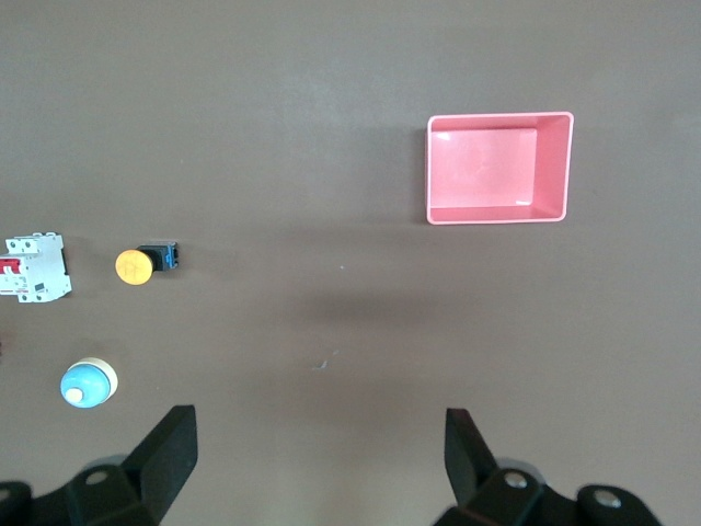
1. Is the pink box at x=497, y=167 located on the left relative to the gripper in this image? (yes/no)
No
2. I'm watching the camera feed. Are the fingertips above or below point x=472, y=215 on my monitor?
Below
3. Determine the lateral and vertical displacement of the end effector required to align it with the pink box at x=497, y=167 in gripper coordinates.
18.4 cm to the right / 13.5 cm up
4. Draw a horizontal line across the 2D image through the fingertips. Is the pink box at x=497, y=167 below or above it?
Above
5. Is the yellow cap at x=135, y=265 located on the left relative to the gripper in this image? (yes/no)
Yes
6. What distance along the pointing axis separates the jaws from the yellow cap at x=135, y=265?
About 29.8 cm
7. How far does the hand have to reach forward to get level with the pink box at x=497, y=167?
About 35.1 cm
